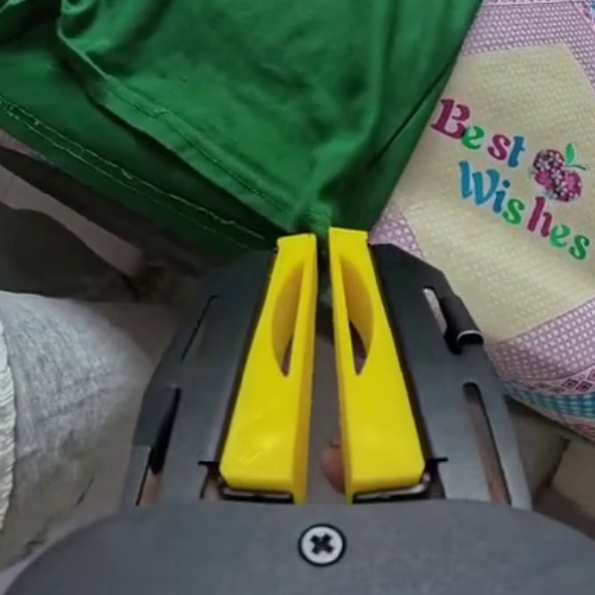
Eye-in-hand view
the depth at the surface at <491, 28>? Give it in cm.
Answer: 24.1
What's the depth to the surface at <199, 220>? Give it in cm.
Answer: 26.7
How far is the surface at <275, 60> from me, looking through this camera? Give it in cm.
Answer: 24.9
